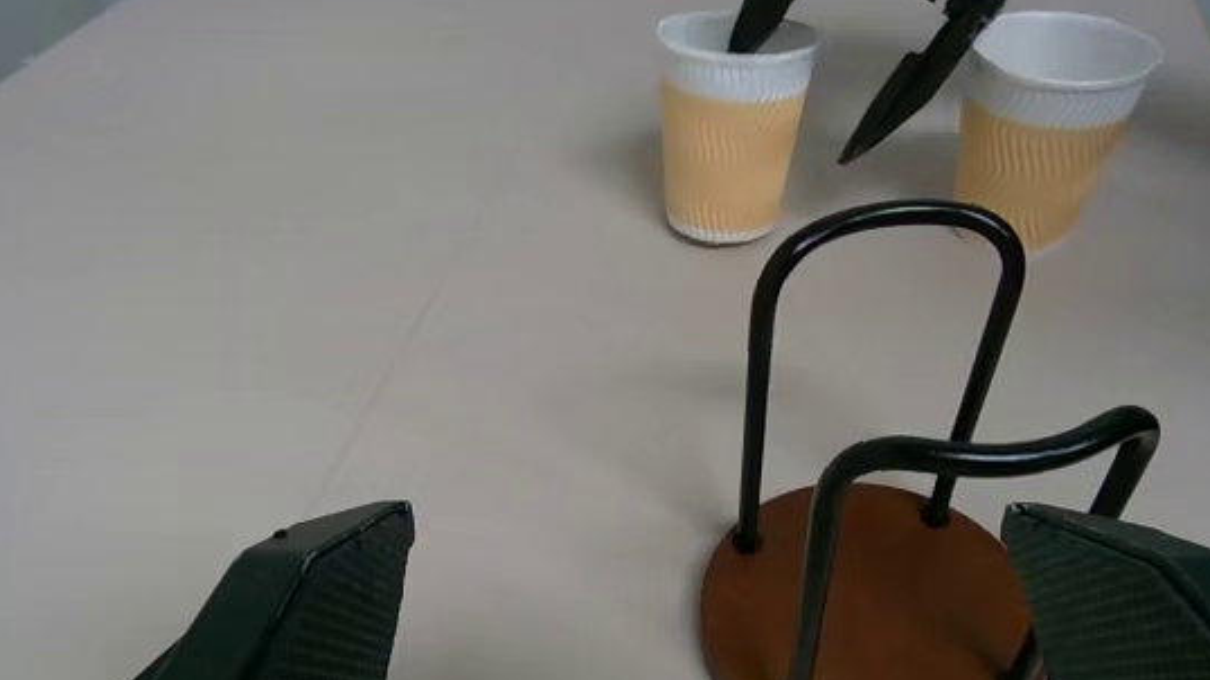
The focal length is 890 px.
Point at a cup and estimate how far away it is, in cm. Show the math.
Location: (728, 104)
Opposite edges: (737, 55), (737, 242)
Size in pixels = 242 − 55 = 187 px
Physical size ≈ 8.2 cm
Distance from the camera = focal length × physical size / size in pixels = 890 × 8.2 / 187 = 39.0 cm
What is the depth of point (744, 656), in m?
0.253
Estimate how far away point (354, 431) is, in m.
0.343
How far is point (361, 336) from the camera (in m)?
0.378
